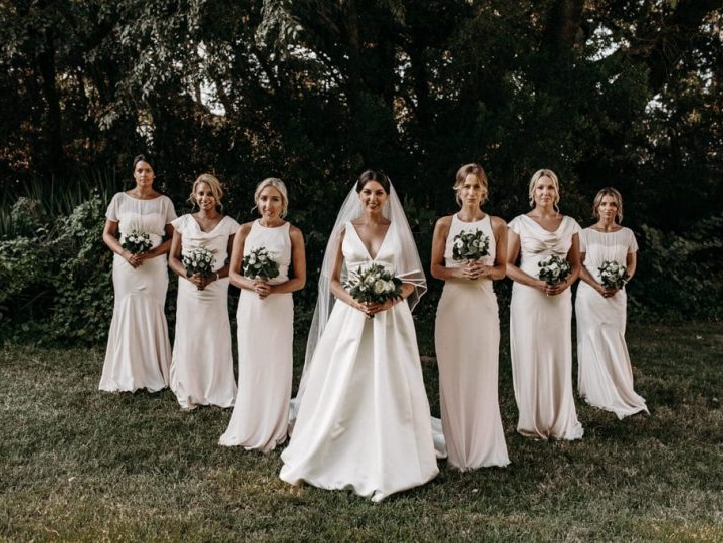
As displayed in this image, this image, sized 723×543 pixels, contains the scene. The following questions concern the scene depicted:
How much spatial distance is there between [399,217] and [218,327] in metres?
2.79

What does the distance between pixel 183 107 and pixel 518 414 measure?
931cm

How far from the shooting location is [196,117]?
44.0 ft

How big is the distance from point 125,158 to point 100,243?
128 inches

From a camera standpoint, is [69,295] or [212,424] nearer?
[212,424]

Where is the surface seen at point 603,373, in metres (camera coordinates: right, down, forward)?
(2.67, 1.13, 7.52)

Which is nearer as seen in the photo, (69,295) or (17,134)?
(69,295)

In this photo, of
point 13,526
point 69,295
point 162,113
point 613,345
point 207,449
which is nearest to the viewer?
point 13,526

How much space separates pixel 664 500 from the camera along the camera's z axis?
4.83 meters

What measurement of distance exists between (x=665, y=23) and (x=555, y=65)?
198 inches

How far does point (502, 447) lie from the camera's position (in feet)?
18.4

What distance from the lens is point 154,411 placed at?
6.94 m

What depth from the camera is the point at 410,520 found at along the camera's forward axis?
4.40m

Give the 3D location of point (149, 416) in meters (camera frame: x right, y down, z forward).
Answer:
(-2.09, 1.43, 6.73)

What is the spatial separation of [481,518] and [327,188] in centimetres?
888

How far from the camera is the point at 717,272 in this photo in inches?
704

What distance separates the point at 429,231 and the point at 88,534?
29.2 feet

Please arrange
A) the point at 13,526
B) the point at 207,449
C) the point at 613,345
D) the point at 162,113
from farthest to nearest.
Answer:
the point at 162,113 → the point at 613,345 → the point at 207,449 → the point at 13,526

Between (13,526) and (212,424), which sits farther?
(212,424)

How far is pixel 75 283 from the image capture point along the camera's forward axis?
10663 mm

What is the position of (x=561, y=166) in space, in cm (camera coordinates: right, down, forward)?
(370, -194, 1257)

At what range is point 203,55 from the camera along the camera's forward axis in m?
10.3

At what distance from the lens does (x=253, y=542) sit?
13.2 feet
